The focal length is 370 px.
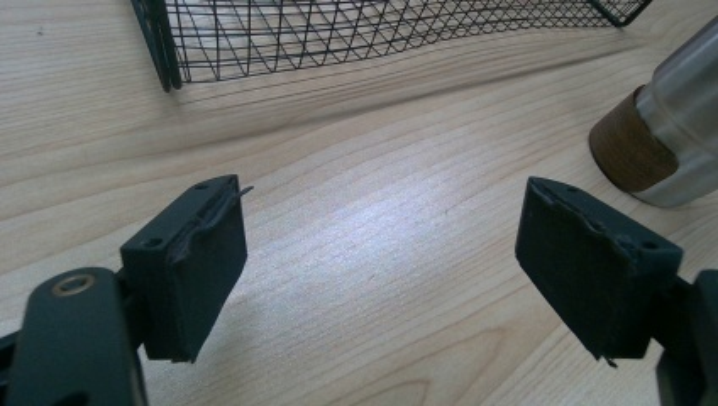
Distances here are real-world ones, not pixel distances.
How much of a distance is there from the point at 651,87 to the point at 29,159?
284 mm

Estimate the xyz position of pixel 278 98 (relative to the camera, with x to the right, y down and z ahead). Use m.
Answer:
(-0.040, -0.052, 0.182)

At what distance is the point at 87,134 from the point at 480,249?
0.17 metres

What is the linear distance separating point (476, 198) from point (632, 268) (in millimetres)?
114

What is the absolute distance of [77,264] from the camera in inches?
4.88

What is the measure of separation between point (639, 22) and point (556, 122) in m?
0.21

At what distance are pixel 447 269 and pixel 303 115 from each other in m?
0.10

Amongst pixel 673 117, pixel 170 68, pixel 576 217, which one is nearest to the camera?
pixel 576 217

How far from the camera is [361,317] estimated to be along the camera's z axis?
13.7 cm

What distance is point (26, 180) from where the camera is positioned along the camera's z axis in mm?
134

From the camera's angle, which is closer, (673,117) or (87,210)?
(87,210)

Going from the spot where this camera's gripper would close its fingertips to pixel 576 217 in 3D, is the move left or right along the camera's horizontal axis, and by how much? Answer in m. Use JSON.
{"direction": "right", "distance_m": 0.038}

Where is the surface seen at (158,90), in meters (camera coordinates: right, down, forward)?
(-0.092, -0.052, 0.167)

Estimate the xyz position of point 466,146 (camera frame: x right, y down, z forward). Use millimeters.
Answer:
(57, -31, 197)

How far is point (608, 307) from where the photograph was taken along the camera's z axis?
0.07 m

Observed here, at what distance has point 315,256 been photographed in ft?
0.48

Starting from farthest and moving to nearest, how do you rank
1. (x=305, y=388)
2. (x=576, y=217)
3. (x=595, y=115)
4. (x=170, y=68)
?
(x=595, y=115)
(x=170, y=68)
(x=305, y=388)
(x=576, y=217)

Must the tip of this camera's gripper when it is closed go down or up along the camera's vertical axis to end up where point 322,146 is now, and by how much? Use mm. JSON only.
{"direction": "up", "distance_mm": 29}

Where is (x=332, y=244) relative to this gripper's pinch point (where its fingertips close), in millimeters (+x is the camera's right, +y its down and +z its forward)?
(-21, 15, 38)

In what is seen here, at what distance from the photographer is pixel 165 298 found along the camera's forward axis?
69 millimetres

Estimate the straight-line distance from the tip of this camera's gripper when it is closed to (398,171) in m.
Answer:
0.07

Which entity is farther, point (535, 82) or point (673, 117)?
point (535, 82)

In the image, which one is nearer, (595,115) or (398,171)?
(398,171)

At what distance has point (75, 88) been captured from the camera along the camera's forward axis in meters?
0.16

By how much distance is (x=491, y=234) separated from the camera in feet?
0.56

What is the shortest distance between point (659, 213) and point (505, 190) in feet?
0.32

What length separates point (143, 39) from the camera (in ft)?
0.59
